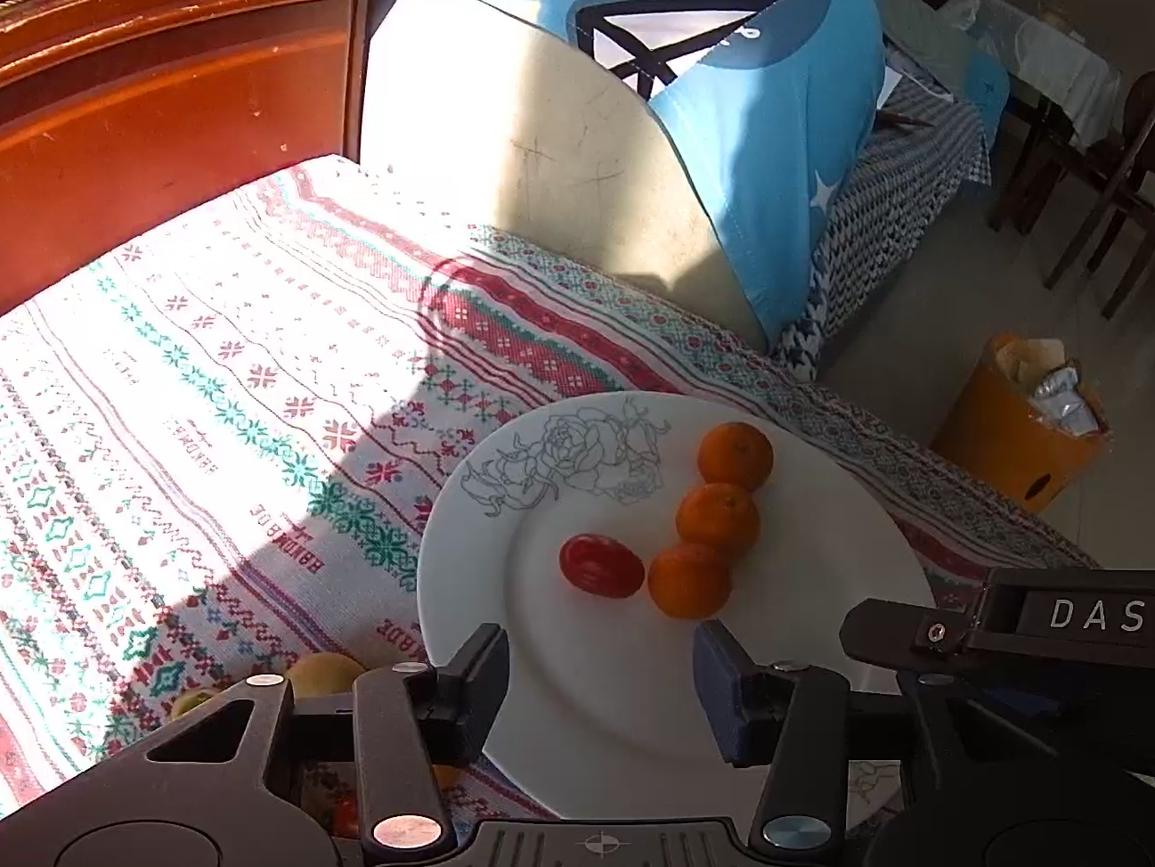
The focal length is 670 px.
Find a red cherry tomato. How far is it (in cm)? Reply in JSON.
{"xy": [601, 565], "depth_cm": 23.1}
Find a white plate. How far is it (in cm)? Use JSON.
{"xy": [826, 541], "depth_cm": 27.4}
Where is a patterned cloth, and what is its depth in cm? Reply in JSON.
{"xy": [158, 416], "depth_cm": 23.9}
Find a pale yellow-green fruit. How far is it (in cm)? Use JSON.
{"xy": [323, 674], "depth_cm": 17.7}
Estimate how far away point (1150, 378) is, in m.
1.501
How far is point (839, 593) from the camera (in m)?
0.258
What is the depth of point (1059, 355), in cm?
68.8
